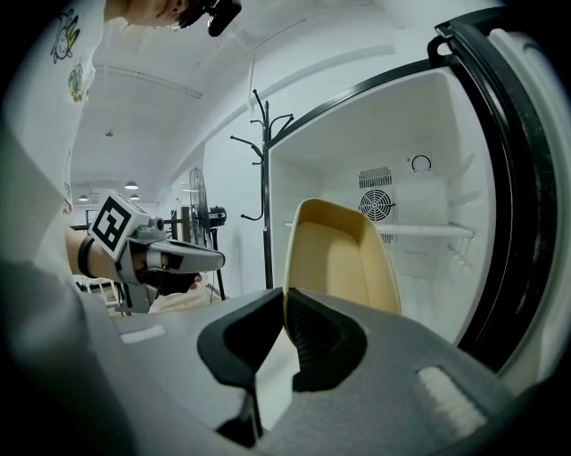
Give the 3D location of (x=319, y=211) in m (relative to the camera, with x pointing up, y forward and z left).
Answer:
(0.016, 0.174, -0.045)

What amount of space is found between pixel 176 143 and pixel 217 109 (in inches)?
60.68

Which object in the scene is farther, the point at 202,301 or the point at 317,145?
the point at 202,301

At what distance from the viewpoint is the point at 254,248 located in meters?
1.05

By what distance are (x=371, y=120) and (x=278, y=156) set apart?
226mm

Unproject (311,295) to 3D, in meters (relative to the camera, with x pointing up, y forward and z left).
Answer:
(-0.054, 0.093, -0.019)

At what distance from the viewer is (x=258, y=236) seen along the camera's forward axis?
1.02m

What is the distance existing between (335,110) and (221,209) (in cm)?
103.5

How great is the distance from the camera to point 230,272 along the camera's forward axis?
1.32 m

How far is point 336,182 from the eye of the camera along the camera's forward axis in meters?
0.39

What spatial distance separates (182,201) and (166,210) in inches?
49.07

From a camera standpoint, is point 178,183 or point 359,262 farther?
point 178,183

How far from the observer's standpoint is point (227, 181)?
1.23 metres

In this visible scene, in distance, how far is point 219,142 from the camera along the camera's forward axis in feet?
4.38

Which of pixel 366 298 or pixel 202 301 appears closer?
pixel 366 298

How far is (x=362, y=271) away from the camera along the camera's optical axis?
0.523 ft

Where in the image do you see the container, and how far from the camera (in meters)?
(343,259), 0.164 meters

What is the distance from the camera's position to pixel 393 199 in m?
0.27
